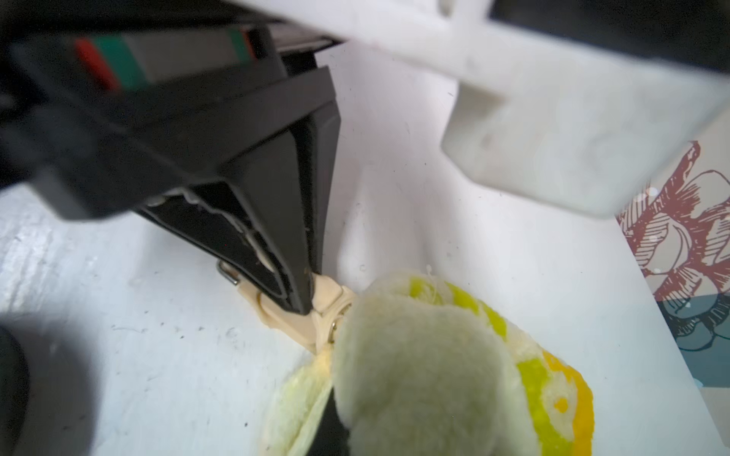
Pixel (300,302) lies at roughly 0.099 m from the camera.
Pixel (151,360) lies at roughly 0.097 m from the camera.
From the look of it, pixel (308,204) is 0.089 m from the camera.
Along the camera's viewing axis, pixel (181,320) is 0.105 m out.
Pixel (151,360) lies at a distance from pixel (620,232) of about 0.485 m.
